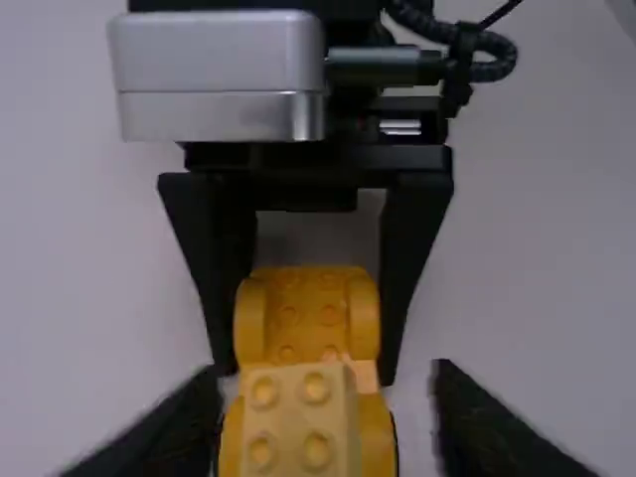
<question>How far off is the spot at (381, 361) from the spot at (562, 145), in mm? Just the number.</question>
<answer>191</answer>
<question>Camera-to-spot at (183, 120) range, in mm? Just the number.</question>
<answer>78</answer>
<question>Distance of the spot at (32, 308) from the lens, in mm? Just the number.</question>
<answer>179</answer>
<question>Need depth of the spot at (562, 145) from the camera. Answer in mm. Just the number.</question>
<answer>242</answer>
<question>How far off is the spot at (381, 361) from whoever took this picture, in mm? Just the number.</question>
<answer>148</answer>
